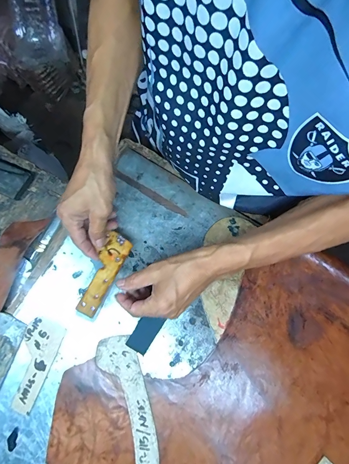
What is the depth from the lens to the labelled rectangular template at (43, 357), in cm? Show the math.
Edge pixels: (51, 319), (13, 410)
Real size across the line of sight ≈ 14.0 cm
Apparent size = √((51 − 13)² + (410 − 319)²) = 99 px
Focal length ≈ 280 px
Depth = focal length × real size / apparent size = 280 × 14.0 / 99 = 39.6 cm
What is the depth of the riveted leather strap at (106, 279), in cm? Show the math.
Edge pixels: (121, 235), (86, 316)
Real size across the line of sight ≈ 12.6 cm
Apparent size = √((121 − 86)² + (316 − 235)²) = 88 px
Depth = focal length × real size / apparent size = 280 × 12.6 / 88 = 40.1 cm
